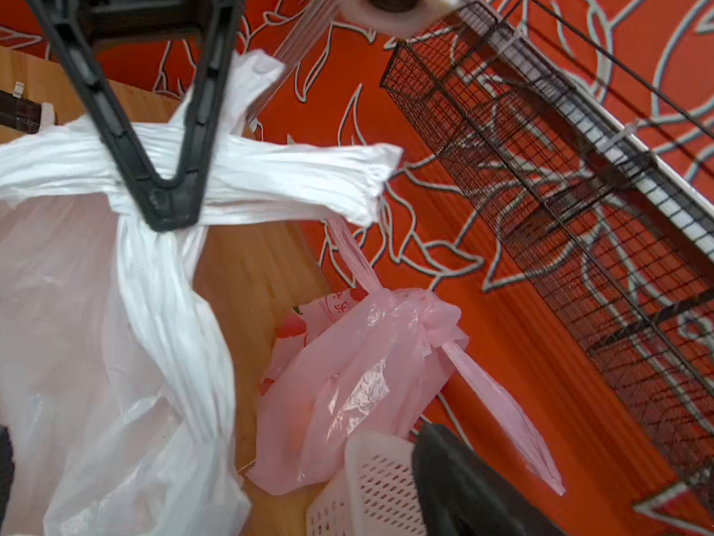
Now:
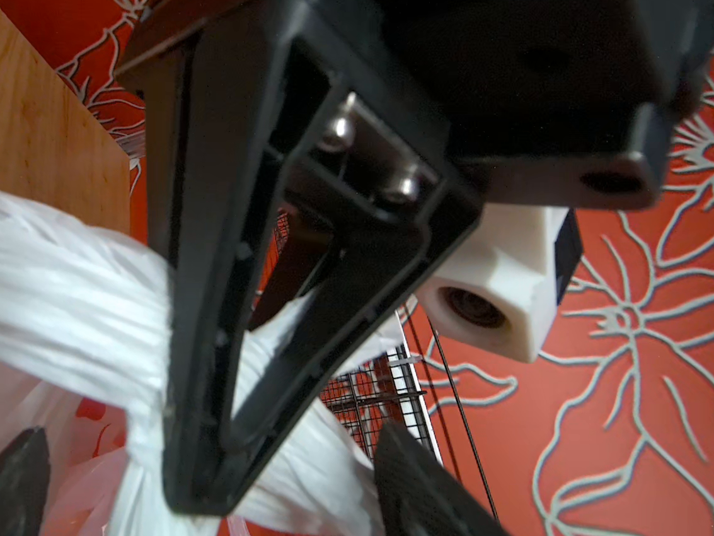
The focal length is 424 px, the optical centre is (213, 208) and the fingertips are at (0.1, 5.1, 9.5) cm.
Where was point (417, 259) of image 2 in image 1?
[217, 9]
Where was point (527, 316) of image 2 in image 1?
out of view
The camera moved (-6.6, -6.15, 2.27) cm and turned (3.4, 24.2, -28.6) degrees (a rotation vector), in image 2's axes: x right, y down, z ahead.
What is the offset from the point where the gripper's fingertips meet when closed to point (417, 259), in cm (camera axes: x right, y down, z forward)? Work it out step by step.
Same point in image 1: (217, 9)
Lens distortion: small
Corrected for the turn = (217, 9) rotated by (-3.4, -24.2, 28.6) degrees = (133, 13)
Disparity in x = 133 - 417 = -284 px
Pixels from centre = 133 - 213 = -80 px
Depth = (focal length × move right - pixels from centre × move ahead) / disparity = (424 × (-6.6) - (-80) × 2.27) / (-284) = (-2798.4 - (-181.6)) / (-284) = -2616.8 / (-284) = 9.2 cm
Right of the camera = (x - centre x) × depth / focal length = (417 - 213) × 9.2 / 424 = 4.4 cm
Down from the camera = (y - centre y) × depth / focal length = (259 - 208) × 9.2 / 424 = 1.1 cm
Offset = (right, down, depth) - fingertips = (4.4, 1.1, 9.2) - (0.1, 5.1, 9.5) = (4.3, -4.0, -0.3) cm
Would closing now pinch that exact spot? no
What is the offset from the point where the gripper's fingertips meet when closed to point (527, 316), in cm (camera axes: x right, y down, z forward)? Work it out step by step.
Same point in image 1: out of view, so can't triangulate
Depth by eye ≈ 12.0 cm
Right of the camera ≈ 8.9 cm
Down from the camera ≈ 2.9 cm
Offset = (right, down, depth) - fingertips = (8.9, 2.9, 12.0) - (0.1, 5.1, 9.5) = (8.8, -2.2, 2.5) cm
Would closing now pinch that exact spot? no
